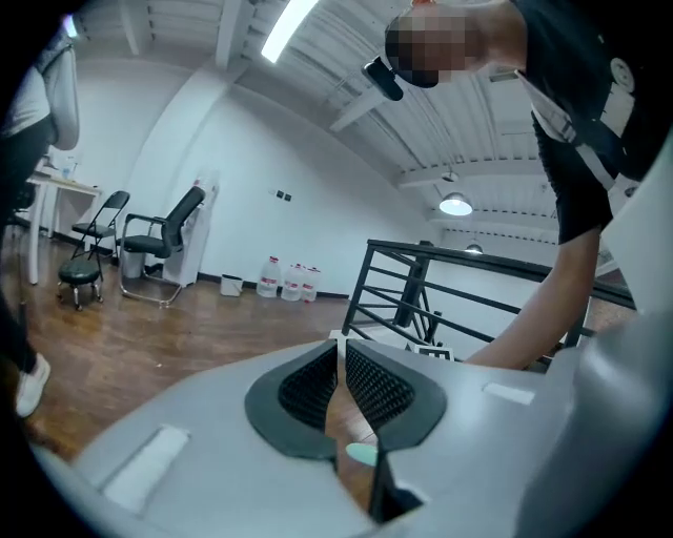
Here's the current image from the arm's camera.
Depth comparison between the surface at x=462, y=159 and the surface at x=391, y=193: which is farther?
The surface at x=391, y=193 is the more distant one.

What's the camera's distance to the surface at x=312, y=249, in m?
Roughly 2.40 meters.

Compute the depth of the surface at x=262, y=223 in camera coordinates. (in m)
The surface at x=262, y=223 sits about 1.91 meters away.

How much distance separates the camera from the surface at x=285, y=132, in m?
Looks like 1.75 meters.

